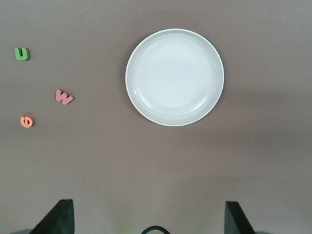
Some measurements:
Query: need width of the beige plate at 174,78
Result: 19.8 cm
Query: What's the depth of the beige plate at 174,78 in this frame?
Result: 53.7 cm
